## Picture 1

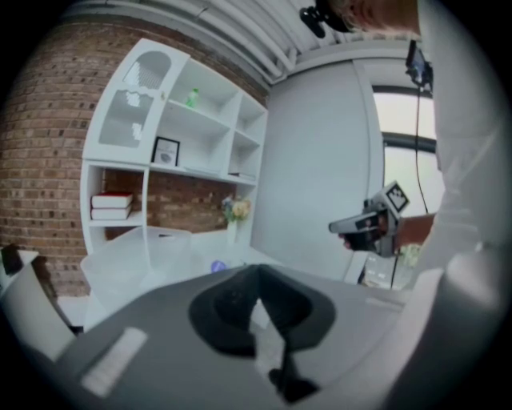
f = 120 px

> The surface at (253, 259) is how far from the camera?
784 mm from the camera.
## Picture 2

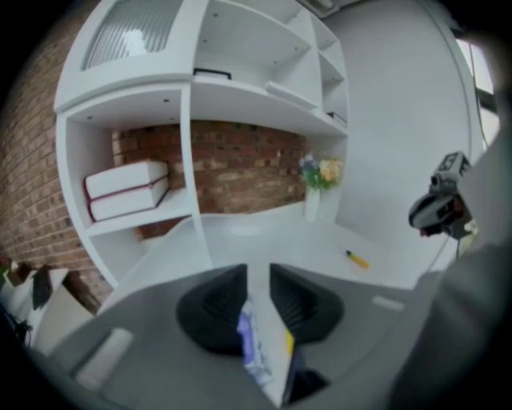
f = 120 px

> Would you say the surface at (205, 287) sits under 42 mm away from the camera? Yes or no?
No
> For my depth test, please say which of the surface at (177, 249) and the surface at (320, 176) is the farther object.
The surface at (320, 176) sits farther back.
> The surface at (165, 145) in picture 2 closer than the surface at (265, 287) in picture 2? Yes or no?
No
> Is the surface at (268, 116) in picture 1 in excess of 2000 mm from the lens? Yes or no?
No
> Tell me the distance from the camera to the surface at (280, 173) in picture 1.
Looks like 1151 mm.
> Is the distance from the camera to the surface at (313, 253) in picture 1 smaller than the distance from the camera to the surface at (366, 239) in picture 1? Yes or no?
No
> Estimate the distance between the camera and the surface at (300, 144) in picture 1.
It's roughly 1013 mm from the lens.
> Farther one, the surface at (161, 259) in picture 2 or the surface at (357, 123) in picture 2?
The surface at (357, 123) in picture 2 is the farther one.
